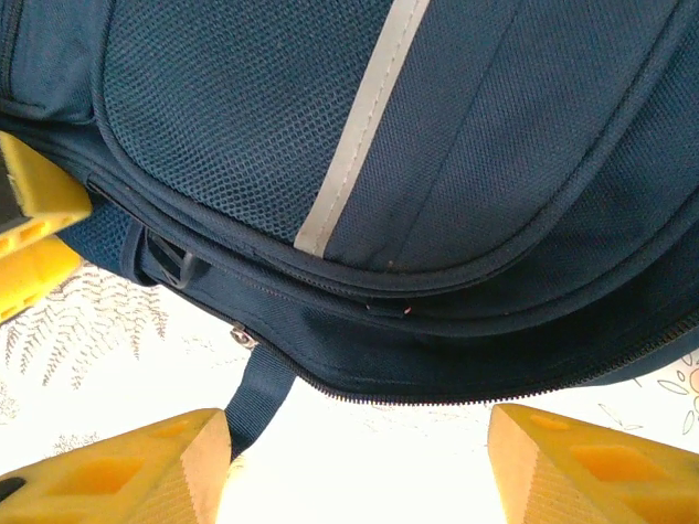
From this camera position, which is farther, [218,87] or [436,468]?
[436,468]

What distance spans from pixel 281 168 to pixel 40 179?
0.340ft

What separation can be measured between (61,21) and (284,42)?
0.093 metres

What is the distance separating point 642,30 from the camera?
96 mm

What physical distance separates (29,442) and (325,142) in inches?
10.22

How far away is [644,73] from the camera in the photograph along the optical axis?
9.9 cm

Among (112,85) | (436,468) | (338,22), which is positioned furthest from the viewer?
(436,468)

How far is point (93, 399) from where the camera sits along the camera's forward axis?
240mm

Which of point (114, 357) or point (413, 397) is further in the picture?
point (114, 357)

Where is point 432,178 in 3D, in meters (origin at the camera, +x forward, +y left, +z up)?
(0.114, -0.022, 0.022)

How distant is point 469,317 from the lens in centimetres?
13.6

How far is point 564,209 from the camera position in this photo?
110 millimetres

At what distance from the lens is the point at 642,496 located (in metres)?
0.058

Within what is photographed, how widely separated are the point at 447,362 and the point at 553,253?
5.1 centimetres

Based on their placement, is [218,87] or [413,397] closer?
[218,87]

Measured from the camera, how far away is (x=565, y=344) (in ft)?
0.450

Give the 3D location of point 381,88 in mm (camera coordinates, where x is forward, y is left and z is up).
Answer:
(108, -8, 44)

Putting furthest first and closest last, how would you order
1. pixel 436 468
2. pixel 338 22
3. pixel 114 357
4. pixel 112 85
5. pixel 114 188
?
pixel 114 357
pixel 436 468
pixel 114 188
pixel 112 85
pixel 338 22

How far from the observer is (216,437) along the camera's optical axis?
3.43 inches

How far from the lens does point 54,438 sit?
0.243 m

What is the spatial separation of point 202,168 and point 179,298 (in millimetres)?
126

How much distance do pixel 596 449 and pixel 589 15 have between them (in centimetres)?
9.3

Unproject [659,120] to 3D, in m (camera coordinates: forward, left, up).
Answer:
(0.106, -0.077, 0.035)
